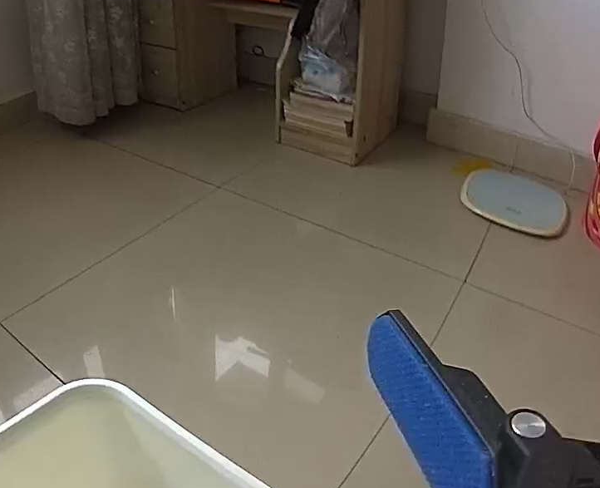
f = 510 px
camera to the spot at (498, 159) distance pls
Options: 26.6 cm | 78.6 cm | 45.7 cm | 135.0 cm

135.0 cm

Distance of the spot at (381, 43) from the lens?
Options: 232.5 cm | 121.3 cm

121.3 cm

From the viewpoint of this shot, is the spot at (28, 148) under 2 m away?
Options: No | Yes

Yes

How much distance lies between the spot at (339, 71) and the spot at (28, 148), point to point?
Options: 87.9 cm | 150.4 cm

87.9 cm

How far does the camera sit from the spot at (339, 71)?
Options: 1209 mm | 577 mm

1209 mm

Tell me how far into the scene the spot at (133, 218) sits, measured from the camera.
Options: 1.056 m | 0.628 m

1.056 m

